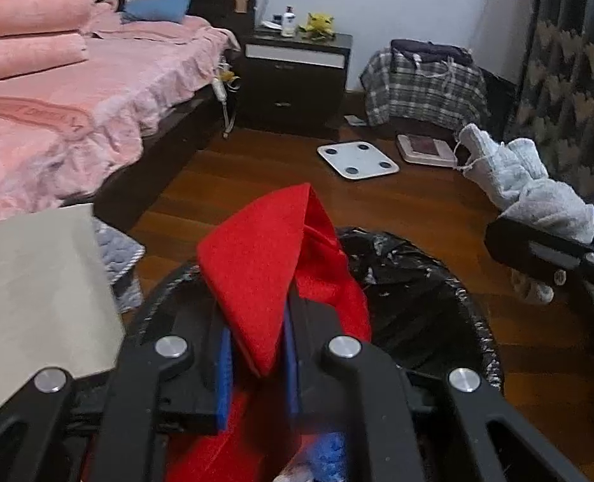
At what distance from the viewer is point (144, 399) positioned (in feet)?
0.212

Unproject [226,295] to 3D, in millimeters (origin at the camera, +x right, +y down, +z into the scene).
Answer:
(-17, 14, 94)

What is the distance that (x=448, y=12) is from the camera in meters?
1.666

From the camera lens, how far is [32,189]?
28.16 inches

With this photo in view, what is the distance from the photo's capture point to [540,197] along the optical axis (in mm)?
134

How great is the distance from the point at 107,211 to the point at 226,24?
4.435ft

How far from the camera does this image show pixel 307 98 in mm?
1727

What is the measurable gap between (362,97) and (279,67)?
1.725ft

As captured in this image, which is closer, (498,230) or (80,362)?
(498,230)

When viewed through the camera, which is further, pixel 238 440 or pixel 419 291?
pixel 419 291

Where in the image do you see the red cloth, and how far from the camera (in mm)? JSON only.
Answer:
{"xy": [253, 271], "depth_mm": 100}

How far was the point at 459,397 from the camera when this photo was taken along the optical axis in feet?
0.228

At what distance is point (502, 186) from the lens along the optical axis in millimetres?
152

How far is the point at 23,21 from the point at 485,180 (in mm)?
1465

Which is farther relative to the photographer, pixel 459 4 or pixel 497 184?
pixel 459 4

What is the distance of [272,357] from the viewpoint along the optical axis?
0.089 m

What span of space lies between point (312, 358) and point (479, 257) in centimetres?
133.9

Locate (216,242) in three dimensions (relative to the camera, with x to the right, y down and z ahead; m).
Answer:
(-0.022, 0.001, 0.106)
